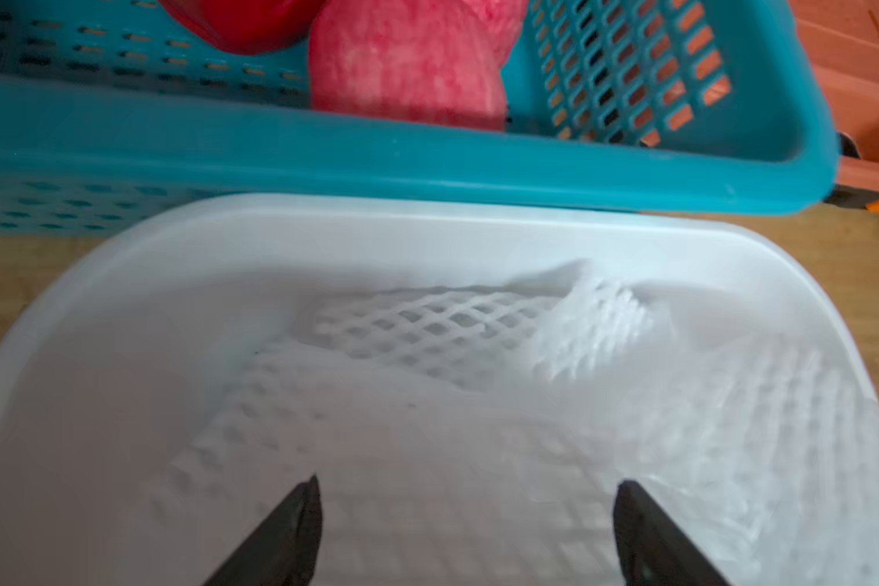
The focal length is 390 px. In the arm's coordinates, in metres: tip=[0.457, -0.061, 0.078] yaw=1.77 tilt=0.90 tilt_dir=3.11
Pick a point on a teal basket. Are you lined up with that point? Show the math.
Teal basket: at (329, 154)
Where the gripper would land if lowered vertically: (471, 500)
Error right in the picture ≈ -0.037 m
Error up in the picture ≈ 0.052 m
Picture right, in the arm's axes = (cos(yaw), sin(yaw)) = (cos(1.77), sin(1.77)) = (-0.198, 0.980)
Picture up, in the arm's axes = (-sin(yaw), cos(yaw)) = (-0.980, -0.198)
Move = error right × picture right + error up × picture up = -0.037 × (-0.198, 0.980) + 0.052 × (-0.980, -0.198) = (-0.044, -0.047) m
New position = tip + move = (0.457, -0.061) + (-0.044, -0.047) = (0.413, -0.108) m
Length of the move = √((-0.044)² + (-0.047)²) = 0.064 m
Lined up (within 0.02 m)? 0.064 ≥ 0.02, so no
